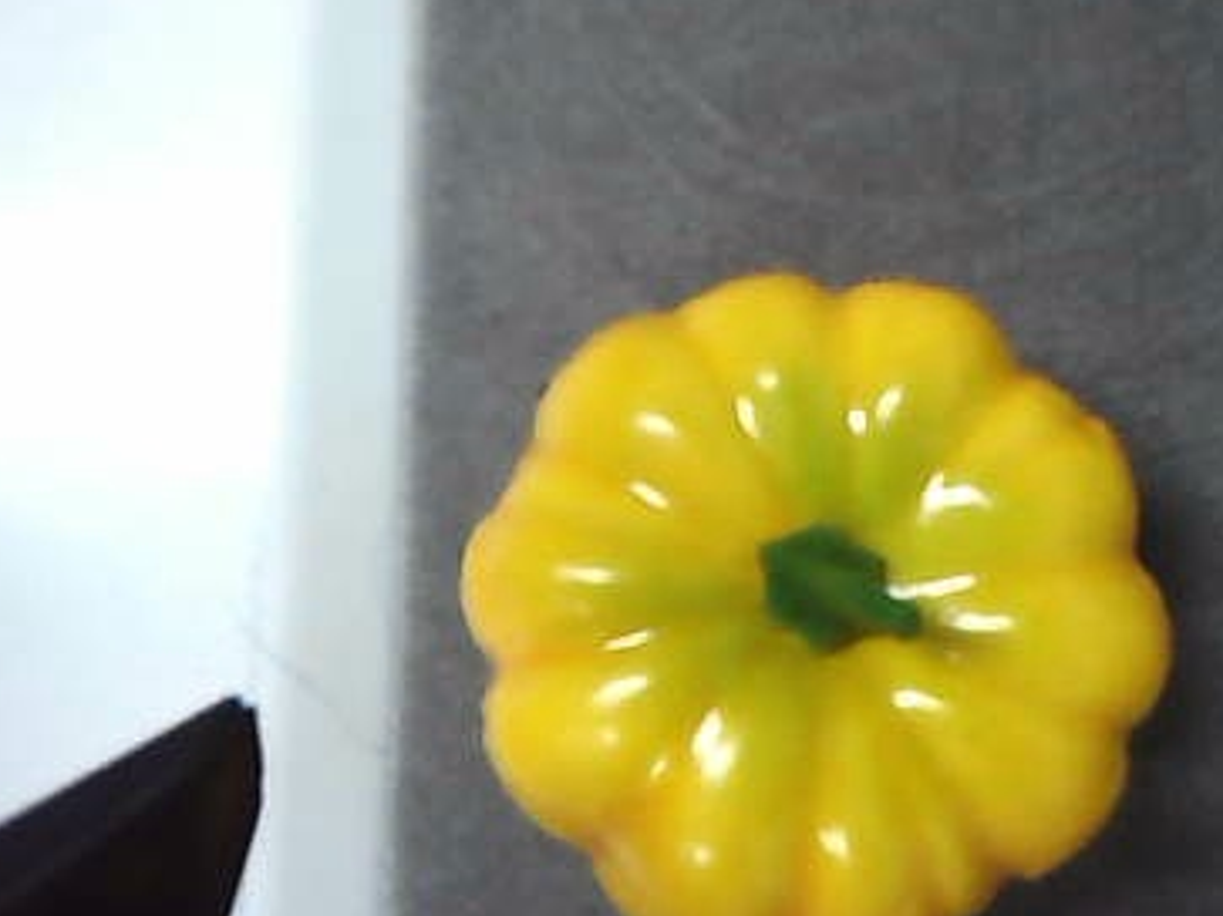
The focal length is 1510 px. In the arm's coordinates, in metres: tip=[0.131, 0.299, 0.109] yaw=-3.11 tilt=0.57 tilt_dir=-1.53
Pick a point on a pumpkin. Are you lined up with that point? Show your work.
Pumpkin: at (817, 628)
Going straight down, the gripper lands at: (788, 732)
Gap right in the image ≈ 0.002 m
Gap up in the image ≈ 0.011 m
Image right, in the arm's axes = (cos(yaw), sin(yaw)) = (cos(-3.11), sin(-3.11)) = (-1.000, -0.032)
Image up, in the arm's axes = (-sin(yaw), cos(yaw)) = (0.032, -1.000)
Move = gap right * image right + gap up * image up = 0.002 * (-1.000, -0.032) + 0.011 * (0.032, -1.000) = (-0.002, -0.011) m
New position = tip + move = (0.131, 0.299) + (-0.002, -0.011) = (0.129, 0.288) m
Distance to move = sqrt((-0.002)^2 + (-0.011)^2) = 0.011 m
Lined up (within 0.02 m)? 0.011 < 0.02, so yes
